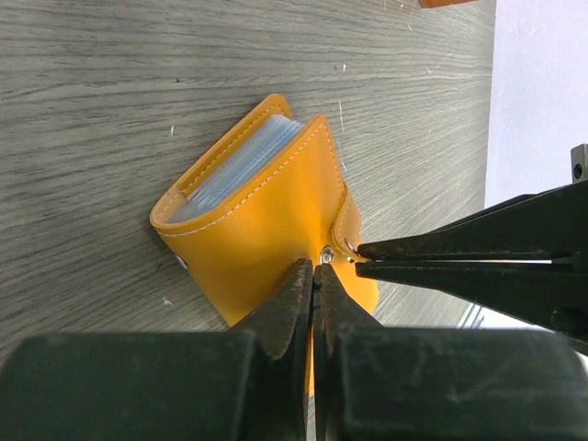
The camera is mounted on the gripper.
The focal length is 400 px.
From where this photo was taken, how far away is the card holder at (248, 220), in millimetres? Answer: 120
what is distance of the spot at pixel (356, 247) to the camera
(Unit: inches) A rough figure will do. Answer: 6
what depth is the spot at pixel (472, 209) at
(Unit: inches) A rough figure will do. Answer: 19
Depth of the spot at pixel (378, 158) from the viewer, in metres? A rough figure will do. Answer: 0.25
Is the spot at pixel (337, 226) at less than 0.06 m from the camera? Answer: no
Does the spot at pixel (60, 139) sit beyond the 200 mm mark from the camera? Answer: no
